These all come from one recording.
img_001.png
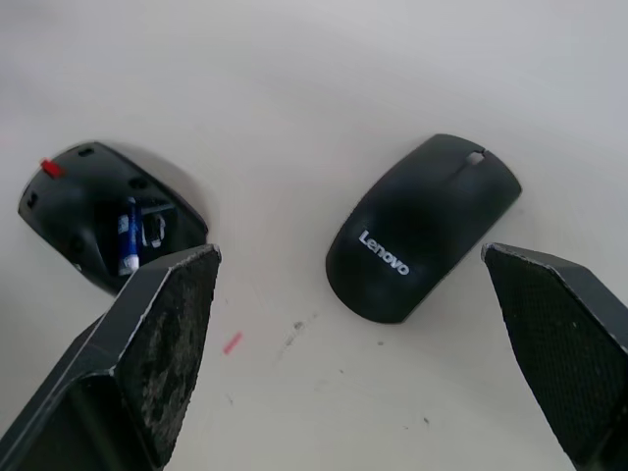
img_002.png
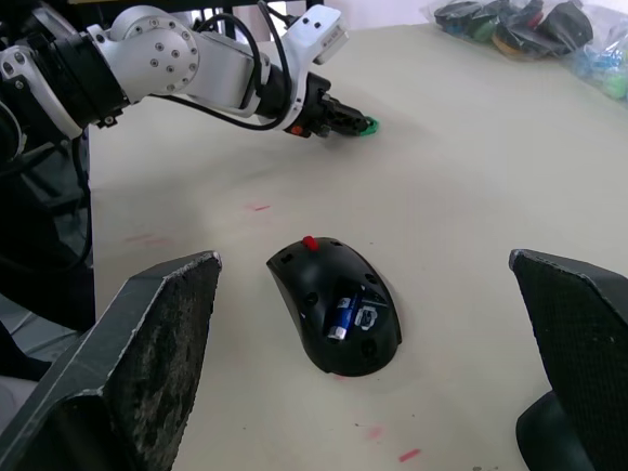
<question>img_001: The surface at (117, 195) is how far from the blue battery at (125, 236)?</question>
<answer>approx 21 millimetres</answer>
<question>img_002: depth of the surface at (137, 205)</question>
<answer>363 millimetres, roughly.</answer>
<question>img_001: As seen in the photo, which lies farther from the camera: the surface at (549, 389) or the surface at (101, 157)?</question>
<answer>The surface at (101, 157) is deeper.</answer>
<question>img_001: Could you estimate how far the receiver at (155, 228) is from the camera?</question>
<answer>I'd say 178 millimetres.</answer>
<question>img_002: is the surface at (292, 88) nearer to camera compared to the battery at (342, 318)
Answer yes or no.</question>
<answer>no</answer>
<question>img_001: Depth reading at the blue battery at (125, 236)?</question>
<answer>The depth is 174 millimetres.</answer>
